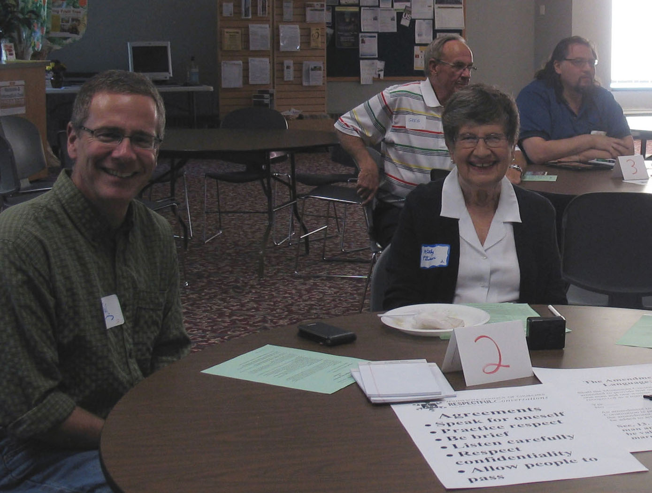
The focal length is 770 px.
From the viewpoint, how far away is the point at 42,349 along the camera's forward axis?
1349mm

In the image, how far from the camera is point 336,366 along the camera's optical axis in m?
1.42

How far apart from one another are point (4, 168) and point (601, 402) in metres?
3.94

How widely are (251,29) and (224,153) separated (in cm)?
552

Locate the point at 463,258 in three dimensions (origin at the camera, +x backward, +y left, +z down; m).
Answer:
(-2.07, -0.37, 0.03)

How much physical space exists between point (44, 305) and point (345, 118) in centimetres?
270

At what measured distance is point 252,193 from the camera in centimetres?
776

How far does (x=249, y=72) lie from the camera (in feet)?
31.7

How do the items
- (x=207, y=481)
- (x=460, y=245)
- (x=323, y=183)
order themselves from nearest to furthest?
(x=207, y=481) < (x=460, y=245) < (x=323, y=183)

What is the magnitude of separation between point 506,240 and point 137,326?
3.34ft

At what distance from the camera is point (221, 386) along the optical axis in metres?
1.34

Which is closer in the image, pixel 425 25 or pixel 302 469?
pixel 302 469

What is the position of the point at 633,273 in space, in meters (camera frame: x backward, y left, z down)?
(-2.69, -1.07, 0.09)

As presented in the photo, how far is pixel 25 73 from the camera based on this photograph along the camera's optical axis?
723 cm

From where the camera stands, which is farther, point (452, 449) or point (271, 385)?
point (271, 385)

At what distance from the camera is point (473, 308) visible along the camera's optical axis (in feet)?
5.53

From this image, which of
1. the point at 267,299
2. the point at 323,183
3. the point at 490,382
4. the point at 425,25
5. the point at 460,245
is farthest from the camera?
the point at 425,25

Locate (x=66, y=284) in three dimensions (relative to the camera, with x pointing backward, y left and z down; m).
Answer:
(-1.41, 0.47, 0.07)

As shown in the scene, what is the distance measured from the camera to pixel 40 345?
1.34 meters

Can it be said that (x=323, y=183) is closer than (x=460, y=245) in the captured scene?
No

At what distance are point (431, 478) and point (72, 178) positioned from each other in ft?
3.13

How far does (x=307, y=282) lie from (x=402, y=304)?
270 centimetres

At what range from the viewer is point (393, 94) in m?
3.71
